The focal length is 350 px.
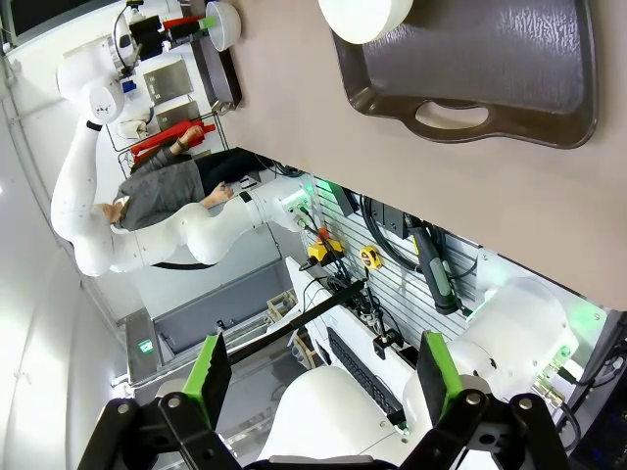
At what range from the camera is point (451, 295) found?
0.62 m

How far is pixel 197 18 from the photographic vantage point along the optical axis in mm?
767

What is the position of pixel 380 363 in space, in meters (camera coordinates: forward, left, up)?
(0.984, -0.193, -0.356)

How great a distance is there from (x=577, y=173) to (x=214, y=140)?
4256mm

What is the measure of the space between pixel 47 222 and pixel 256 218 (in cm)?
317.8

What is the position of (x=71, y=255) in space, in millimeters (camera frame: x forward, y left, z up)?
(3201, 2623, -141)

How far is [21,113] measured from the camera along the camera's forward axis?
2401mm

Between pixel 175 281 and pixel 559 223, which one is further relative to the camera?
pixel 175 281

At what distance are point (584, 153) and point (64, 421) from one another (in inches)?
120.61

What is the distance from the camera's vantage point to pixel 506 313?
1.471 feet

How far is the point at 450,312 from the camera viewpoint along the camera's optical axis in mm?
621

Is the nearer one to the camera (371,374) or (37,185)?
(371,374)

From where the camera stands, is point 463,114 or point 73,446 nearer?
point 463,114

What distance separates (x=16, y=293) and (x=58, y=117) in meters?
1.72

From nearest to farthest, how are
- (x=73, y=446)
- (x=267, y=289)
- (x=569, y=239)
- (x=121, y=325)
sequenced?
(x=569, y=239)
(x=73, y=446)
(x=121, y=325)
(x=267, y=289)

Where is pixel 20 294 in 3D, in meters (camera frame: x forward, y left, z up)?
(2.087, 2.322, -0.412)

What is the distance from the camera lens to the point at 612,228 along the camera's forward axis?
7.79 inches

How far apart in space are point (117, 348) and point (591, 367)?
4.15m

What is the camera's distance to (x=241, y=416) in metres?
3.07

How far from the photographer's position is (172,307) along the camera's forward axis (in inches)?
167.82

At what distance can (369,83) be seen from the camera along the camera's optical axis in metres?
0.38

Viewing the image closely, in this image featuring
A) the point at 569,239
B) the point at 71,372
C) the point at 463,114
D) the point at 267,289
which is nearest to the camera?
the point at 569,239

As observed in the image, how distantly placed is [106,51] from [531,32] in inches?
27.16
